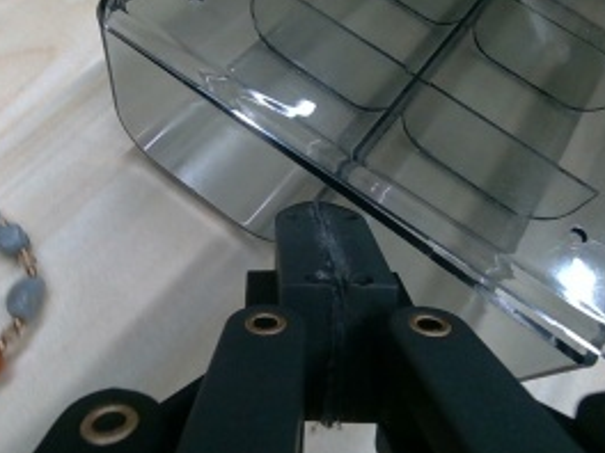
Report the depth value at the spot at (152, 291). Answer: 12.7cm.
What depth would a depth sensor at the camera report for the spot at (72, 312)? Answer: 12.0cm.
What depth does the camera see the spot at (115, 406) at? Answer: 5.8cm.
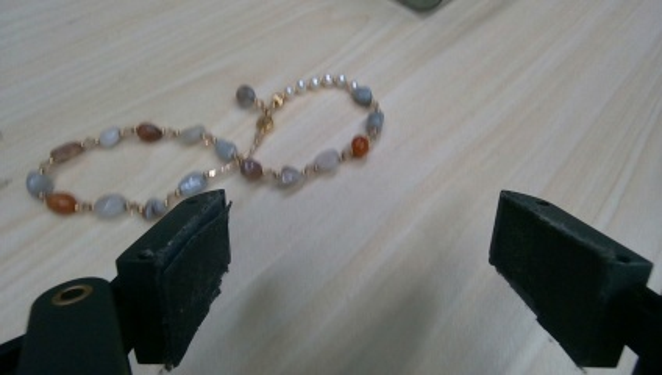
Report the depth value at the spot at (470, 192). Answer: 14.0cm.
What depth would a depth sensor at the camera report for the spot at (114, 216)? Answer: 12.9cm.
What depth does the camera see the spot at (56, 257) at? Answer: 12.1cm.
